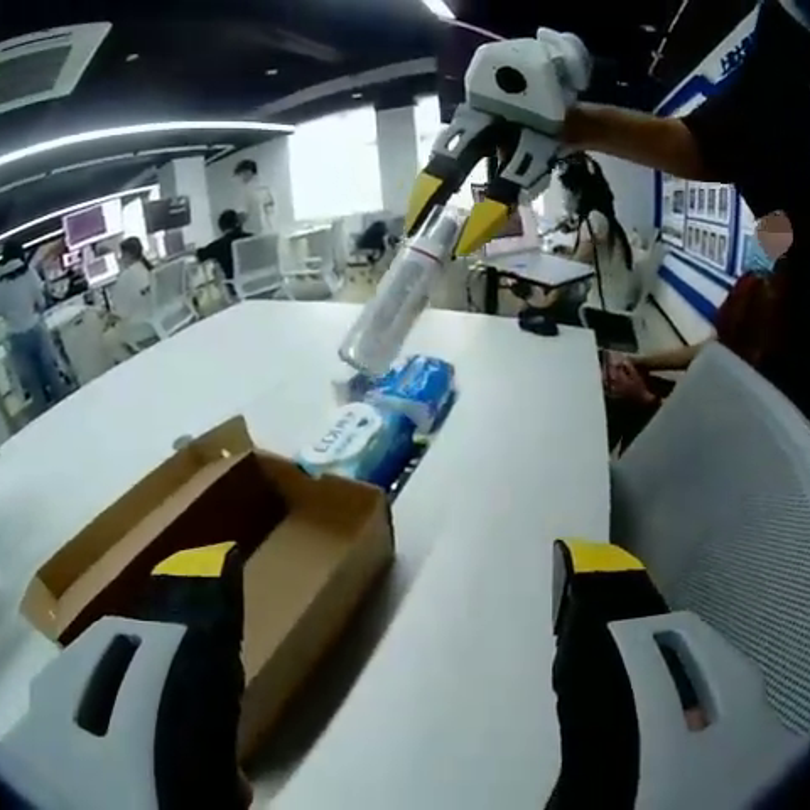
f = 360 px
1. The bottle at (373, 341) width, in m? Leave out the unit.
0.029
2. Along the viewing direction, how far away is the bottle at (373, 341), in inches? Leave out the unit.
8.0
